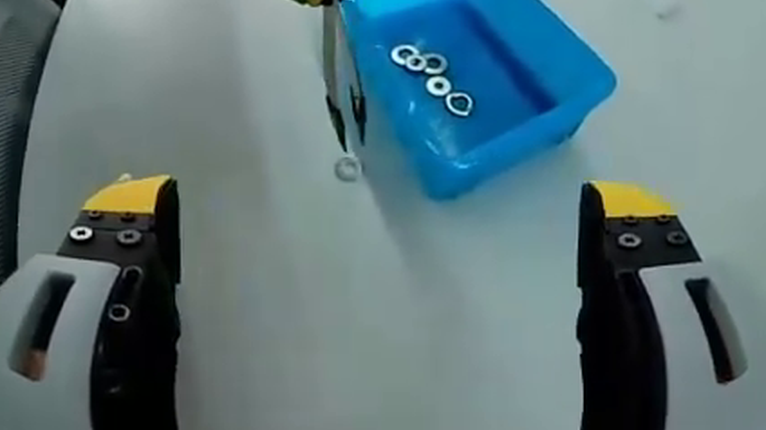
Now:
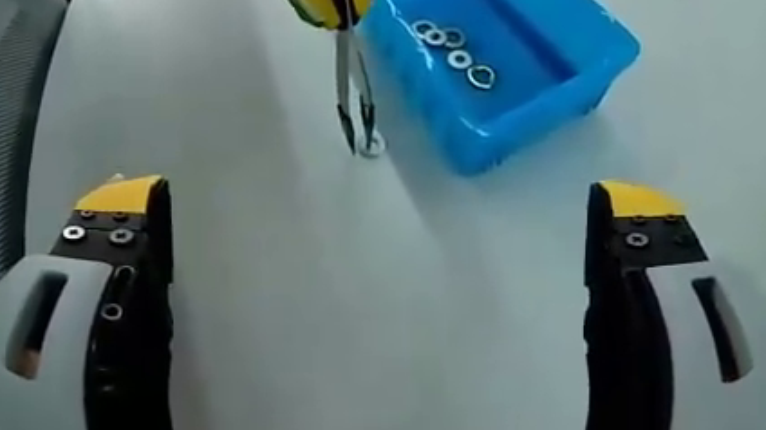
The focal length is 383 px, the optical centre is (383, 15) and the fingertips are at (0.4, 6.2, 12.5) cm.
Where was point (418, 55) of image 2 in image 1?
[397, 80]
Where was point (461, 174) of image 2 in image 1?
[434, 199]
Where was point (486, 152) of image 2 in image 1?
[459, 181]
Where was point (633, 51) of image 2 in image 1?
[610, 84]
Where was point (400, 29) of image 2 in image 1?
[381, 55]
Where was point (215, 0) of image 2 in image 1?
[203, 10]
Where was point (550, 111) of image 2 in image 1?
[525, 142]
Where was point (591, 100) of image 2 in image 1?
[567, 131]
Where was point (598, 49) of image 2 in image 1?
[577, 81]
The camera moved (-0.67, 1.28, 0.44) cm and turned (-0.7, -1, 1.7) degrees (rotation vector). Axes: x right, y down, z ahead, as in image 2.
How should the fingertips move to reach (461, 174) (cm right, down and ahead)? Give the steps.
Match in image 1: (434, 199)
Lens distortion: too large to triangulate
Depth ≈ 18.6 cm
Right of the camera ≈ 4.1 cm
Down from the camera ≈ 8.4 cm
From the fingertips = (right, down, depth) - fingertips = (4.1, 8.4, 18.6) - (0.4, 6.2, 12.5) = (3.7, 2.2, 6.1) cm
Is that point where the fingertips would close? no
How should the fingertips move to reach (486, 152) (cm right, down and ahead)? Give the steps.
Match in image 1: (459, 181)
Lens distortion: too large to triangulate
Depth ≈ 16.2 cm
Right of the camera ≈ 4.7 cm
Down from the camera ≈ 6.3 cm
From the fingertips = (right, down, depth) - fingertips = (4.7, 6.3, 16.2) - (0.4, 6.2, 12.5) = (4.3, 0.1, 3.7) cm
Is that point where the fingertips would close? no
